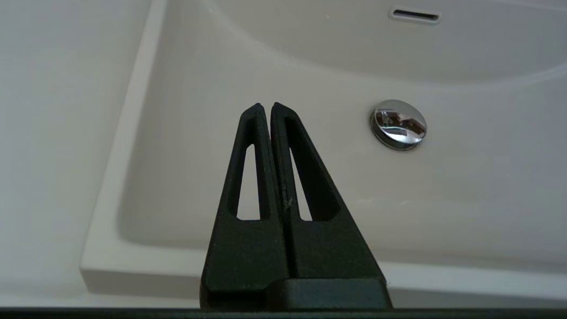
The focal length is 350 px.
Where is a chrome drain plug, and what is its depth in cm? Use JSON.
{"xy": [397, 120], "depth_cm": 44.0}
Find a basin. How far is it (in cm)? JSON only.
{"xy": [275, 28], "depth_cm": 44.8}
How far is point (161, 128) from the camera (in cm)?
30.4
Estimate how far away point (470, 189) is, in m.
0.406
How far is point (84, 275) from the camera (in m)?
0.213
